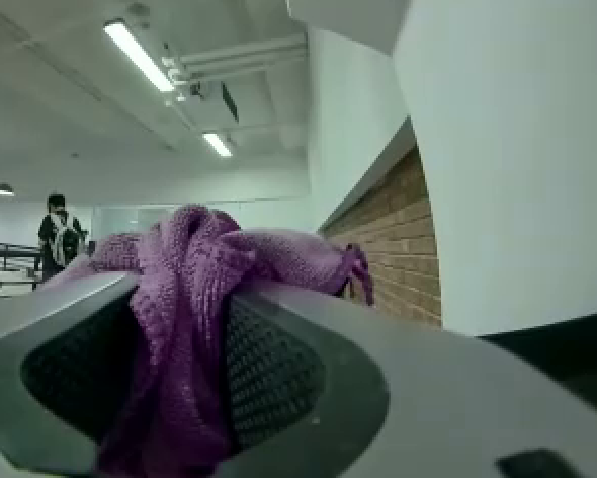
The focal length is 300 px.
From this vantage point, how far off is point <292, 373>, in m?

Somewhere near 0.085 m.

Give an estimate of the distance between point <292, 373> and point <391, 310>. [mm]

It comes to 1623 mm.

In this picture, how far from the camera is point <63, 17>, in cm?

170.5 cm, roughly.

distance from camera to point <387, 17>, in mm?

Looks like 426 mm.

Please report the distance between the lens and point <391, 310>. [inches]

63.5 in or so.

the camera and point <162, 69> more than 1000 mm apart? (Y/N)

Y

